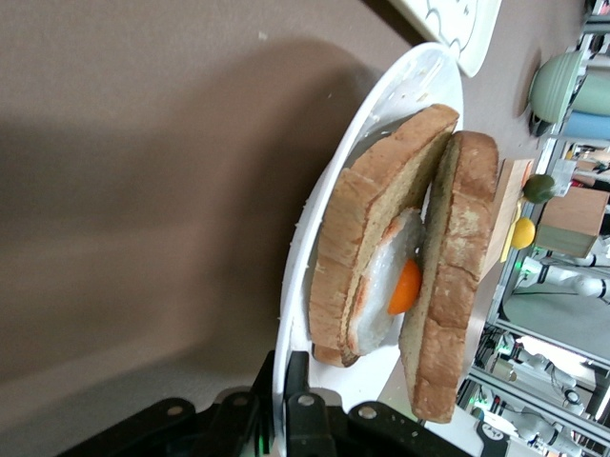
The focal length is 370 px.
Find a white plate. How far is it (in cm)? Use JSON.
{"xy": [422, 78], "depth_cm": 17.0}
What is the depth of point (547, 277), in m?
2.378
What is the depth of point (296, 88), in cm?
15.0
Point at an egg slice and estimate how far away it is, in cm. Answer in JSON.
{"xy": [372, 321], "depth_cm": 17.1}
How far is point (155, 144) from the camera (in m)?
0.108
